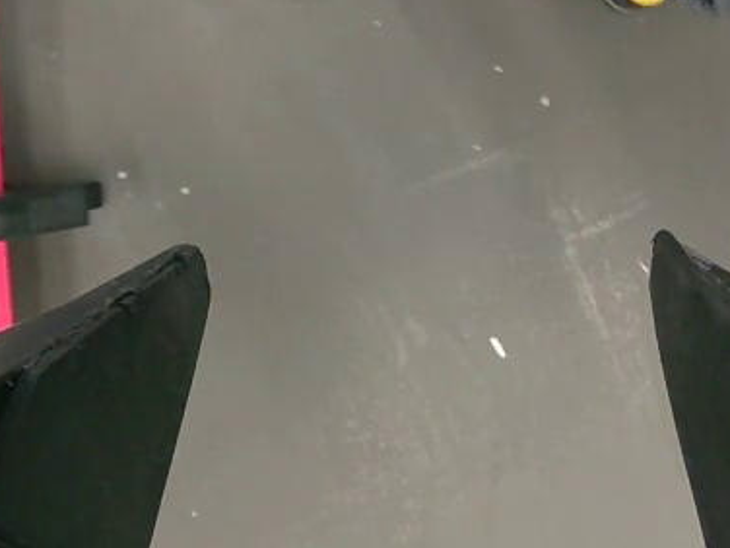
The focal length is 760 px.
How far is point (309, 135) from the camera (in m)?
0.263
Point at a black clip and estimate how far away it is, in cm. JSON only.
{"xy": [33, 206], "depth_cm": 21.8}
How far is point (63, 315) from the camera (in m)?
0.106
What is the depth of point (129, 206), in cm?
25.4
